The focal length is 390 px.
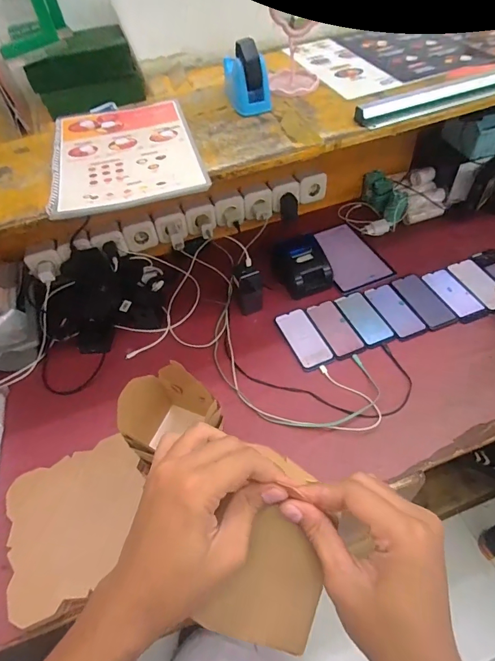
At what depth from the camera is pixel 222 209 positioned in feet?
3.486

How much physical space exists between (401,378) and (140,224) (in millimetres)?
750

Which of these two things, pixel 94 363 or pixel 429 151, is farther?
pixel 429 151

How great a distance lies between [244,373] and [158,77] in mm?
664

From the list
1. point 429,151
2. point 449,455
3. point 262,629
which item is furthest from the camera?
point 429,151

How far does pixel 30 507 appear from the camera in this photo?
69.6 cm

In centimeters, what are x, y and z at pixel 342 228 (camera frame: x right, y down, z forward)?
(28.4, -30.4, 115.9)

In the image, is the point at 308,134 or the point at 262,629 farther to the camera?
the point at 308,134

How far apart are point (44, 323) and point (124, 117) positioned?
524mm

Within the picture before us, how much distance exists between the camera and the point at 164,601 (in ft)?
0.745

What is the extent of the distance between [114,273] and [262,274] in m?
0.383

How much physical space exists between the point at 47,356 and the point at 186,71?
0.715 meters

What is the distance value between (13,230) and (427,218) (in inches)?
43.03

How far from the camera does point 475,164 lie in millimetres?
1064

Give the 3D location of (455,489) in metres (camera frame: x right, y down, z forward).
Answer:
(0.692, 0.528, 1.289)

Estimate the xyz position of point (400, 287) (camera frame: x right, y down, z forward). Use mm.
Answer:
(387, -108, 975)

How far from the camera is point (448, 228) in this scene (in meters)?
1.146

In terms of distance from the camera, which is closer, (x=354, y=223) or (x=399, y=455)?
(x=399, y=455)

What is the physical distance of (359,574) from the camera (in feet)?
0.765

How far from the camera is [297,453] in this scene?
77.0cm

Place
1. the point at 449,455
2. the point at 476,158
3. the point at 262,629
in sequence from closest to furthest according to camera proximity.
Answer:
the point at 262,629
the point at 449,455
the point at 476,158

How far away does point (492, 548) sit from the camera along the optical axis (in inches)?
50.25

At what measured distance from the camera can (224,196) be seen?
41.61 inches
